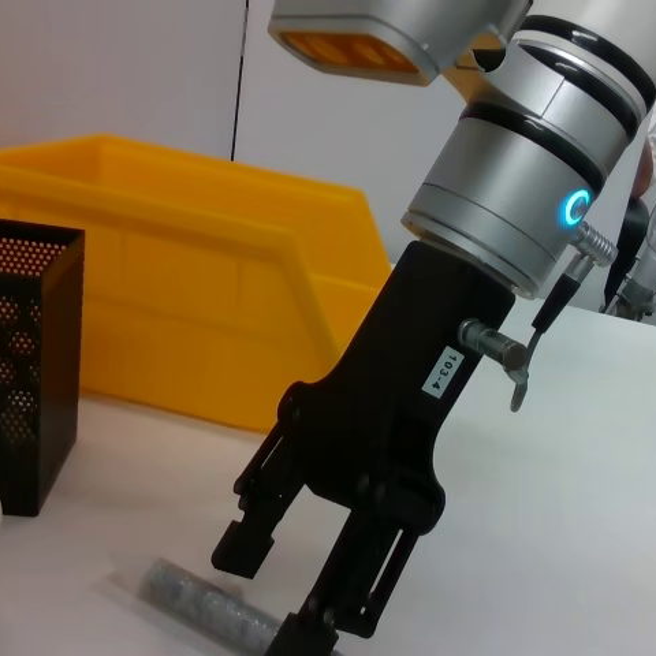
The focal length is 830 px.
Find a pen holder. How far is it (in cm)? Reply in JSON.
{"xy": [22, 364], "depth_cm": 33.5}
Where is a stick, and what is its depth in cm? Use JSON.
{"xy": [201, 603], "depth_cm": 31.3}
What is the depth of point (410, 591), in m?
0.359
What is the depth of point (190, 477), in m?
0.411
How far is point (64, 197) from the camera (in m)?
0.422
